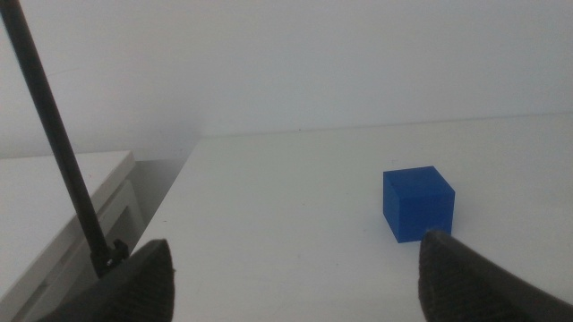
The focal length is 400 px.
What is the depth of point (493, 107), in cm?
61.5
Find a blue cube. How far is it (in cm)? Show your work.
Location: (418, 192)
Opposite edges: (383, 208), (453, 200)
Apparent size = sqrt((453 - 383)**2 + (208 - 200)**2) = 70 px
Real size ~ 6.7 cm
Distance from the camera = focal length * real size / apparent size = 400 * 6.7 / 70 = 38.3 cm
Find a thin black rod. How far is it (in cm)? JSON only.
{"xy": [12, 14], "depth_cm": 36.3}
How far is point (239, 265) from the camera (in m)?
0.384
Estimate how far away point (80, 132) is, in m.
0.677
